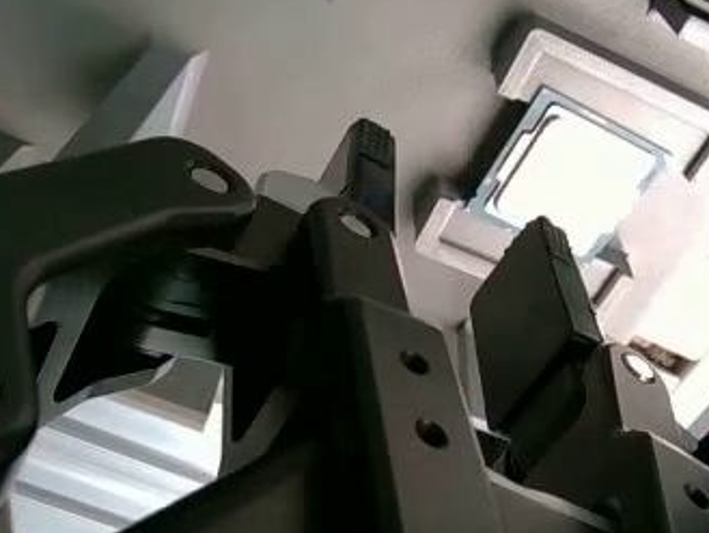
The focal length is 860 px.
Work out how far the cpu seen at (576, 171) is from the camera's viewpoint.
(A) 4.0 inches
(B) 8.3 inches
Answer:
(B)
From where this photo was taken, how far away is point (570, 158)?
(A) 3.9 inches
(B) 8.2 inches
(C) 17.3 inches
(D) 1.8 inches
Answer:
(B)
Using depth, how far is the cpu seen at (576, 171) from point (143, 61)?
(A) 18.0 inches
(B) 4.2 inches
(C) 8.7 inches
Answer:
(B)
